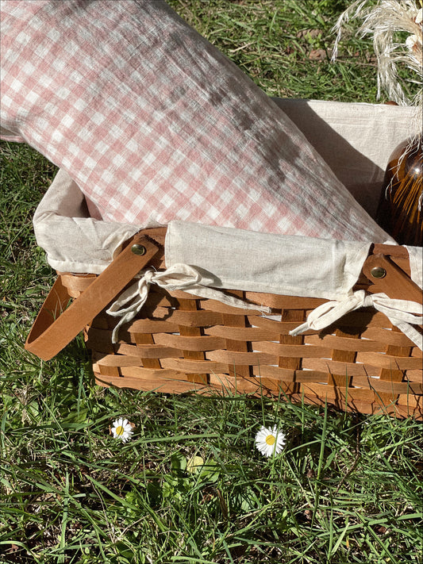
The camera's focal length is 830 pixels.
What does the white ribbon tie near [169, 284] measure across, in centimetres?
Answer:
1.6 centimetres.
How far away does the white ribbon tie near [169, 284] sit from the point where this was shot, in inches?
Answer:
24.5 inches.
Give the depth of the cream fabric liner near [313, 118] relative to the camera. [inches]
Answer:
30.9 inches.
